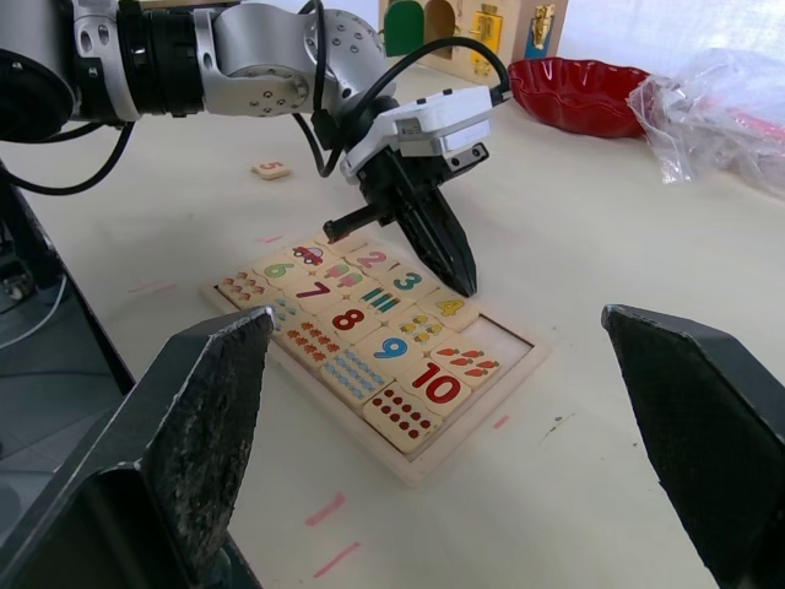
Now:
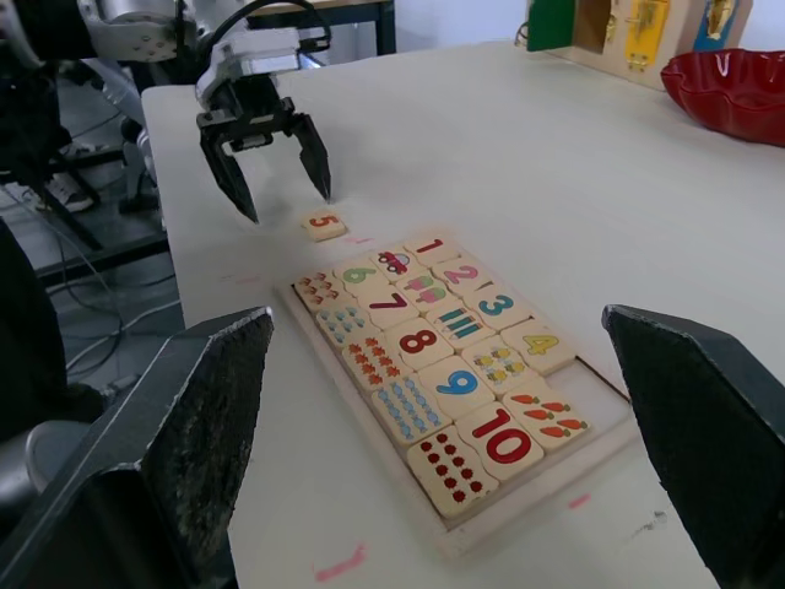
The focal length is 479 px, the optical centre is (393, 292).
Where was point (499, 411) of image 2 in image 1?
[430, 364]
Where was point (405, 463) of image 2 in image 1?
[362, 418]
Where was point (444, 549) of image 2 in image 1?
[410, 476]
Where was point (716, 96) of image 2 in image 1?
[548, 97]
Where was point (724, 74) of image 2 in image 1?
[549, 78]
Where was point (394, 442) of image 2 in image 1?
[348, 404]
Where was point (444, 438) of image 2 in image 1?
[391, 393]
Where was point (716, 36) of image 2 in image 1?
[540, 46]
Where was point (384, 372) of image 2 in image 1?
[325, 349]
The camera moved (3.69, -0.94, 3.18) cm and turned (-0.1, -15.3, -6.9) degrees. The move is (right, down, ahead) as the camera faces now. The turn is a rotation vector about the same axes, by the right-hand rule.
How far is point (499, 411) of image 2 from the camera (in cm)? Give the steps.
Same point in image 1: (430, 364)
Lens distortion: small
With the camera's turn undone = (430, 364) rotated by (0.1, 15.3, 6.9) degrees = (555, 379)
Parallax in x = 555 - 499 = 56 px
Pixels from centre = 555 - 393 = 162 px
Depth = (focal length * move right - pixels from centre * move ahead) / parallax = (479 * 3.69 - 162 * 3.18) / 56 = (1767.51 - 515.16) / 56 = 1252.35 / 56 = 22.4 cm
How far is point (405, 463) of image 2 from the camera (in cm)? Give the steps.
Same point in image 1: (362, 418)
Lens distortion: small
With the camera's turn undone = (362, 418) rotated by (0.1, 15.3, 6.9) degrees = (476, 422)
Parallax in x = 476 - 405 = 71 px
Pixels from centre = 476 - 393 = 83 px
Depth = (focal length * move right - pixels from centre * move ahead) / parallax = (479 * 3.69 - 83 * 3.18) / 71 = (1767.51 - 263.94) / 71 = 1503.57 / 71 = 21.2 cm
